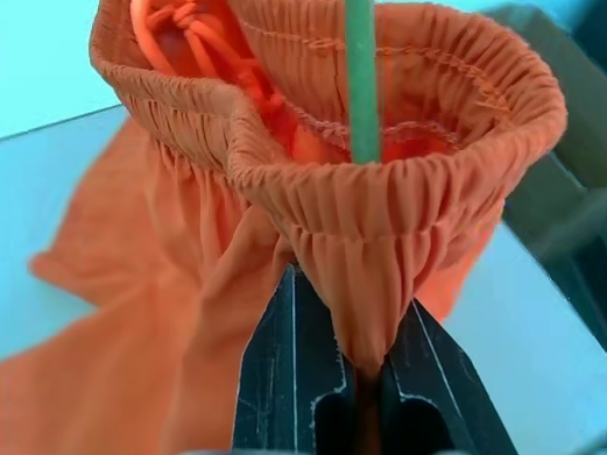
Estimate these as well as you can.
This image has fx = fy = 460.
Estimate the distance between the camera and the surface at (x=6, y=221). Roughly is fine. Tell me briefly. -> About 35cm from the camera.
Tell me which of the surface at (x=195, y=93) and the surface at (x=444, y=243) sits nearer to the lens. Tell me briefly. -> Closer: the surface at (x=444, y=243)
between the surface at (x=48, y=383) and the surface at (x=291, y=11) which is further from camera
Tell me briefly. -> Farther: the surface at (x=48, y=383)
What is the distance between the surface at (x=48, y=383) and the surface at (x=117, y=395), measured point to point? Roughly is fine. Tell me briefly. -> Looks like 5cm.
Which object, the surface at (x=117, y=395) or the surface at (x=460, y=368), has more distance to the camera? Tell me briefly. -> Probably the surface at (x=117, y=395).
